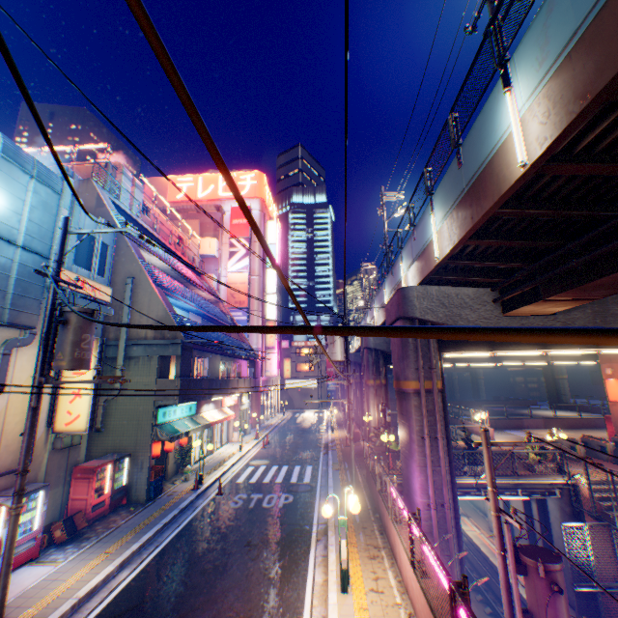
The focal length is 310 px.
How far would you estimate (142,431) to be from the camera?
574 inches

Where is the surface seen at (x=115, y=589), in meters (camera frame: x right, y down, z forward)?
(-5.24, 7.59, 8.36)

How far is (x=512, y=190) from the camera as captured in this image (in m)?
6.98

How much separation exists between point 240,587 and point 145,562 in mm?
3488

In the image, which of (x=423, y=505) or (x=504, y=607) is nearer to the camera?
(x=504, y=607)

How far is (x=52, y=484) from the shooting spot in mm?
11219

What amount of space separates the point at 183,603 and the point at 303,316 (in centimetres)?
937

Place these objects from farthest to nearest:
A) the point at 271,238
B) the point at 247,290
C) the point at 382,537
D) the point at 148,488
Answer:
1. the point at 271,238
2. the point at 247,290
3. the point at 148,488
4. the point at 382,537

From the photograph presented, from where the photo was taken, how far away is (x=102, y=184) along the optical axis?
2061cm

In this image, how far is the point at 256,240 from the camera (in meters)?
39.8

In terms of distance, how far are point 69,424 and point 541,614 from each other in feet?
47.7

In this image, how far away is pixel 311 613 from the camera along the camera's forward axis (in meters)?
7.38

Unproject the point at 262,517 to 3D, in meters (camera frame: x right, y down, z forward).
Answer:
(-1.91, 8.50, 12.62)

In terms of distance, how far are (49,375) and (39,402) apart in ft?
2.29

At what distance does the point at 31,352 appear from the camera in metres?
10.6

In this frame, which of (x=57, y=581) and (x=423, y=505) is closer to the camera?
(x=57, y=581)

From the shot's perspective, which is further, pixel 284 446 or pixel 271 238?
pixel 271 238

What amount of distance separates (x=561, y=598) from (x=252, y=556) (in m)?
8.08

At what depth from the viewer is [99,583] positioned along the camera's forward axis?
8422 mm

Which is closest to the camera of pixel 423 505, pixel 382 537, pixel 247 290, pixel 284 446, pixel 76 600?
pixel 76 600

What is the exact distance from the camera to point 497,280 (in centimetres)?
1284

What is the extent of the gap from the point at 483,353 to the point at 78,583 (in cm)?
1702

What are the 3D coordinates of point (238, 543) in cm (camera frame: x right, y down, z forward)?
(-244, 805, 1062)
